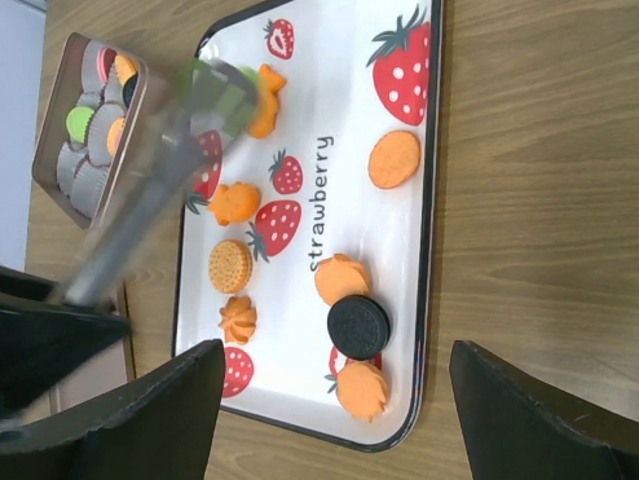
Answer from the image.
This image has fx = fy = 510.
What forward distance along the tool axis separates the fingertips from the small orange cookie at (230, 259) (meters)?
0.207 meters
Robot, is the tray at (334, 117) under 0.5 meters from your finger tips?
yes
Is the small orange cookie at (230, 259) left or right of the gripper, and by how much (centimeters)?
left by 9.3 centimeters
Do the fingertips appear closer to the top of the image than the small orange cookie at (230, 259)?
no
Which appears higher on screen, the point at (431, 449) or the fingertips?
the fingertips
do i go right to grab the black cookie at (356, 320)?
yes
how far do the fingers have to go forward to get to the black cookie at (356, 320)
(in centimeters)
11.3 centimeters
